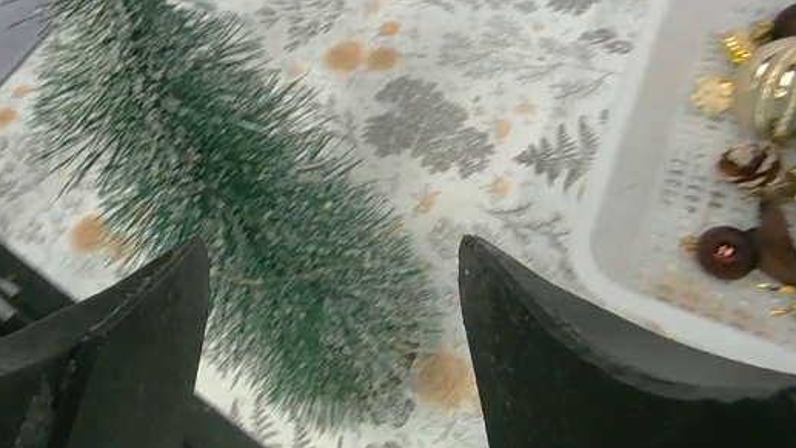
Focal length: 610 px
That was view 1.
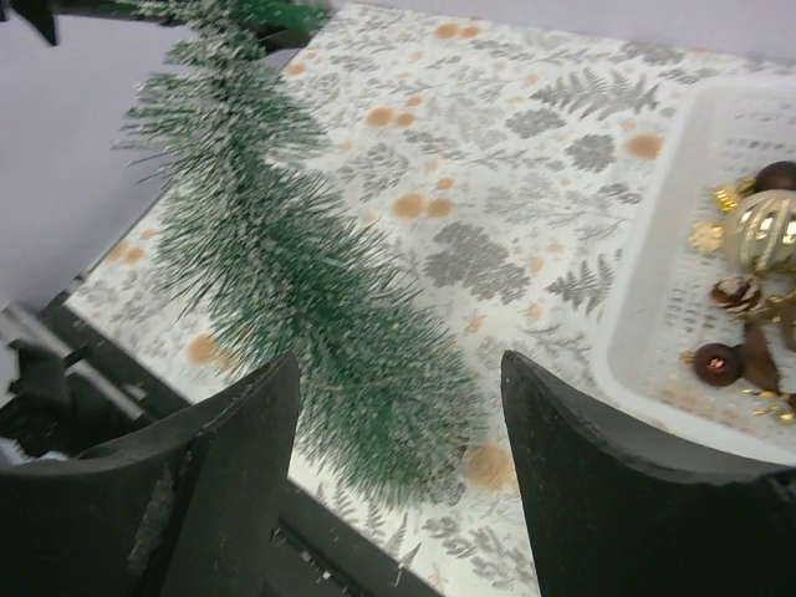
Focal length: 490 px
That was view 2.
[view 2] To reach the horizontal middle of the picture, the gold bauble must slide left.
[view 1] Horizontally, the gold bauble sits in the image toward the right.
